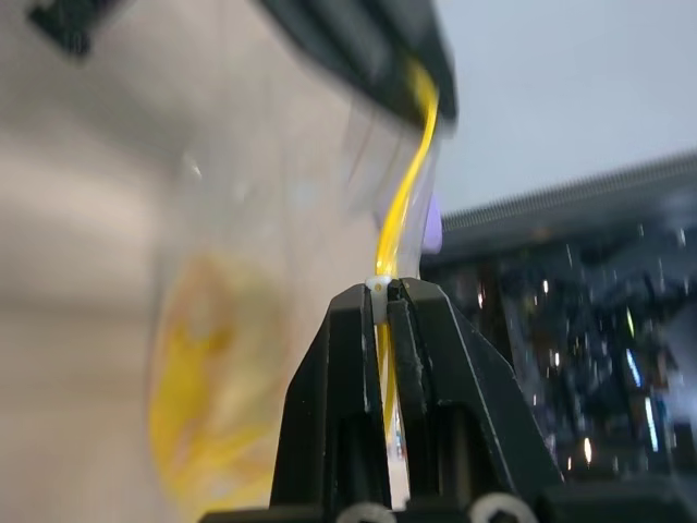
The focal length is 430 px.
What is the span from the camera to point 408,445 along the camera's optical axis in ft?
0.21

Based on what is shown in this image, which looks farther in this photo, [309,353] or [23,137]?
[23,137]

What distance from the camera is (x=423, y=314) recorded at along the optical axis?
76mm

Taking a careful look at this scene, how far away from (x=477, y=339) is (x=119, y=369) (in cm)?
17.0

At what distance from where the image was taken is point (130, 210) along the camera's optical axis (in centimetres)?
20.4

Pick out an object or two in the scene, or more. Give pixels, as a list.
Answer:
- clear plastic bag (272,173)

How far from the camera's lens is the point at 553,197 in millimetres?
652

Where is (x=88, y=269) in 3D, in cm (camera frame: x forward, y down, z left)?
(18.4, 0.3, 10.7)

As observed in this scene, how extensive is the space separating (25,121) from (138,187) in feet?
0.17

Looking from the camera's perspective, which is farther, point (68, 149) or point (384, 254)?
point (68, 149)

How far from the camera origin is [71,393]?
0.555 feet

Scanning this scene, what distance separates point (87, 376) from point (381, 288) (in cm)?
14.5

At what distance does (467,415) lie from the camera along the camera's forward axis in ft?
0.20

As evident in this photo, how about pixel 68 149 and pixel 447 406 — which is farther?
pixel 68 149

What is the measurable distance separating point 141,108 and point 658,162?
605 mm

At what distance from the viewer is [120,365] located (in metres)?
0.19

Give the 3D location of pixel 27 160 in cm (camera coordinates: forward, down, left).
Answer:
(16.7, -3.9, 12.1)

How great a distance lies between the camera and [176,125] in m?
0.24
